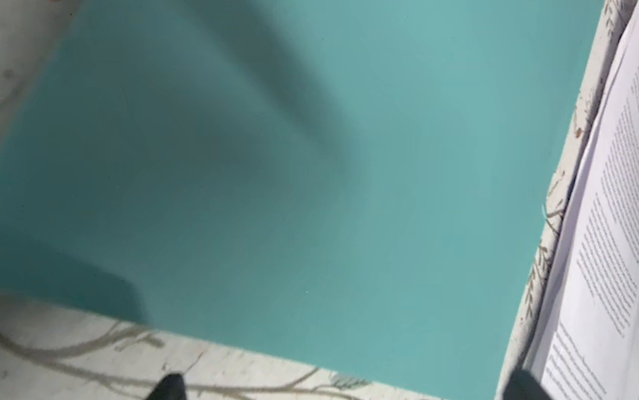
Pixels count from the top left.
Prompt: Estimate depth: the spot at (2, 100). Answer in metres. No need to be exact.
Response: 0.10 metres

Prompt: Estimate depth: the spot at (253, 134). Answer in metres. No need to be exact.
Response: 0.13 metres

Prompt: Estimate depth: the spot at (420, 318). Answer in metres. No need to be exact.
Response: 0.20 metres

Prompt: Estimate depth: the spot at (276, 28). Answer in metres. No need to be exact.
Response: 0.12 metres

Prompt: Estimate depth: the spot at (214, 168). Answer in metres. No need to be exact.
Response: 0.12 metres

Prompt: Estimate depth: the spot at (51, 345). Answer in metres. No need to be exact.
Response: 0.11 metres

